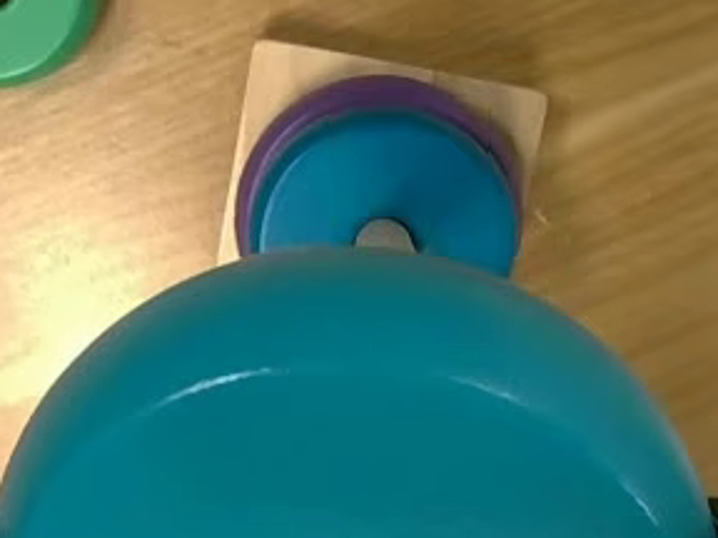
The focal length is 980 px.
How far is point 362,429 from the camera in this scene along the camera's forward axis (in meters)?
0.07

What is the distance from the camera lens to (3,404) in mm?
309

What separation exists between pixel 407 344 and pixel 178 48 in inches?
9.05

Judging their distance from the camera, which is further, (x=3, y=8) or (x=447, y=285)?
(x=3, y=8)

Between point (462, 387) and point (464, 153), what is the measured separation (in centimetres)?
16.9

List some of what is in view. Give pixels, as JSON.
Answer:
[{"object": "peg", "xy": [385, 235]}, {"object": "purple ring", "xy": [380, 90]}, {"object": "dark blue ring", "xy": [392, 165]}, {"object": "light blue ring", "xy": [355, 501]}]

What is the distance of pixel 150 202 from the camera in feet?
0.96

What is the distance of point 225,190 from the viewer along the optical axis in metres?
0.29

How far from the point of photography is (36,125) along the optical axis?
285 millimetres

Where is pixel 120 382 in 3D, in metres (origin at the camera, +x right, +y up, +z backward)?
(-0.017, -0.008, -0.071)

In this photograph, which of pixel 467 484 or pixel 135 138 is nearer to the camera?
pixel 467 484

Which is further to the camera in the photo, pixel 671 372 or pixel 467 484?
pixel 671 372

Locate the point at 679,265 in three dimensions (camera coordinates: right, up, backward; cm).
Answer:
(10.0, 0.1, -30.7)

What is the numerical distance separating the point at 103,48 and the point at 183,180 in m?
0.04

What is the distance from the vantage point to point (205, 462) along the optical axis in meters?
0.07

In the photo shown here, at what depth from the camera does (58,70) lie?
28.1 cm

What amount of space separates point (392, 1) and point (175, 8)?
0.207 feet

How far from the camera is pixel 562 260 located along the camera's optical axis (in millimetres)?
304
